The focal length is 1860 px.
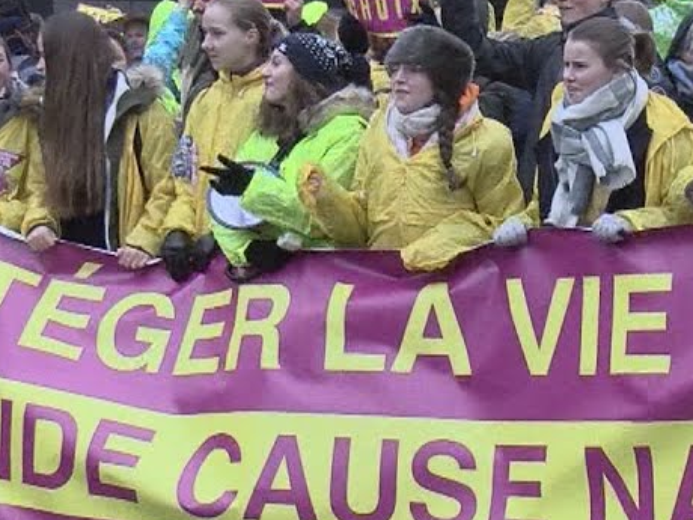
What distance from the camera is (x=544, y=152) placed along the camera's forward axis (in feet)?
20.2

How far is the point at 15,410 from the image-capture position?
6.36 metres

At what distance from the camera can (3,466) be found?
638 centimetres

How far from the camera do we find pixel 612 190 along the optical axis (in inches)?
224

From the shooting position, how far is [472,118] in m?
5.76

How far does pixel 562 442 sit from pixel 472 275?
59 cm

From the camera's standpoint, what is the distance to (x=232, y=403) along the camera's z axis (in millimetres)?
5940

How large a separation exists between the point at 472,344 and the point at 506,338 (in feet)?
0.39

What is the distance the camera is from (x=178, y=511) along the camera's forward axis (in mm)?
5944

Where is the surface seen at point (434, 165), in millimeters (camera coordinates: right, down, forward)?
(272, -293, 5752)

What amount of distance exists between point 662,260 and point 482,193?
0.74m

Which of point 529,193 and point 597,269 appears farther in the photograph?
point 529,193

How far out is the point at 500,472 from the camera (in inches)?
212

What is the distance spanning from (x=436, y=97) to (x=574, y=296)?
780mm

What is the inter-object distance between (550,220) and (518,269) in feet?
1.11

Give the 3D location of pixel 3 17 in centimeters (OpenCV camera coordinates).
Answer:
(-152, -109, 850)

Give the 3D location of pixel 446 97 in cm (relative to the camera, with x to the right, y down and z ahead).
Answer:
(31, -50, 569)

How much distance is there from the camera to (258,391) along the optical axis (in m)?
5.90

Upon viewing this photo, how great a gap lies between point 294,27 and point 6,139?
160 centimetres
